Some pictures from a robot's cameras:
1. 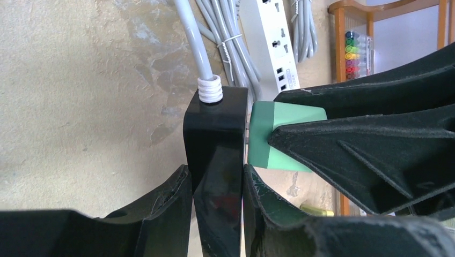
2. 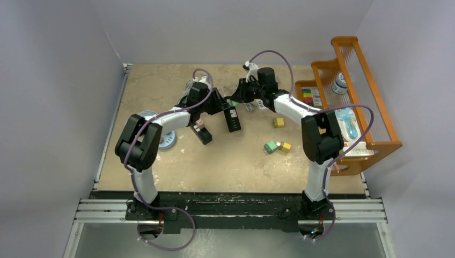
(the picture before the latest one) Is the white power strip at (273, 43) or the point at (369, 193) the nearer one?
the point at (369, 193)
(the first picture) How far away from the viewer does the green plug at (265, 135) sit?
5.2 inches
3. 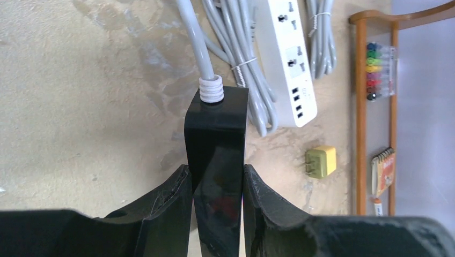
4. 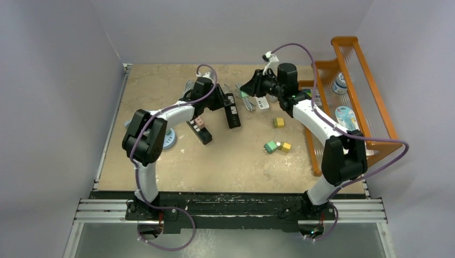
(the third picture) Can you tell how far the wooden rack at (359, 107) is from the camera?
16.2 inches
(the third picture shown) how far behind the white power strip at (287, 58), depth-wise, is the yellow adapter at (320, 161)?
2.8 inches
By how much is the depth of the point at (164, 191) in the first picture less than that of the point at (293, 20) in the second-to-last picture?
6.5 inches
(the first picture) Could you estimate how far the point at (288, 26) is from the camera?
13.4 inches
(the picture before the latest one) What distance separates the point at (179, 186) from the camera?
4.0 inches
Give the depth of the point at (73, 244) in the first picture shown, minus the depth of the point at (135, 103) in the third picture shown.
-6.0 inches
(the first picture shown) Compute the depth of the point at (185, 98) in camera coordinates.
9.1 inches
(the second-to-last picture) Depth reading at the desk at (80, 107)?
6.5 inches
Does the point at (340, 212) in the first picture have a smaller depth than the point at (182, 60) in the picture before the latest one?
no
